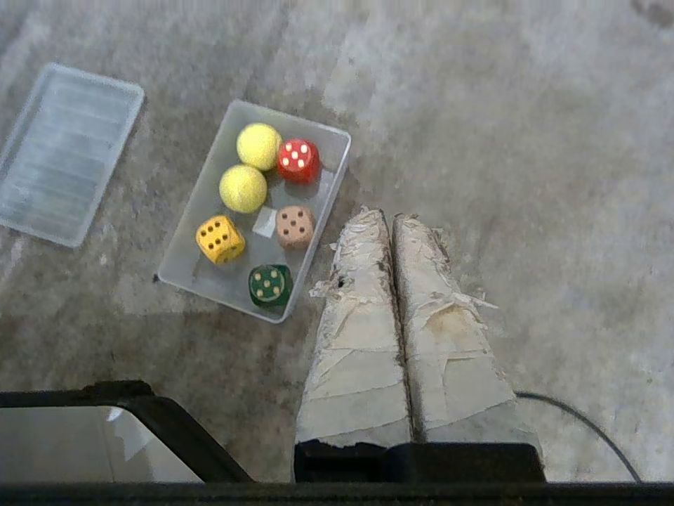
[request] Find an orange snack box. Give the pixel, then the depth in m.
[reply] Not in frame.
[request] Where in the image can you see any box?
[reply] 200,260
[request] How far apart are the surface at 507,354 and the surface at 639,477 in real space, point to point in m?
[reply] Approx. 0.224 m.
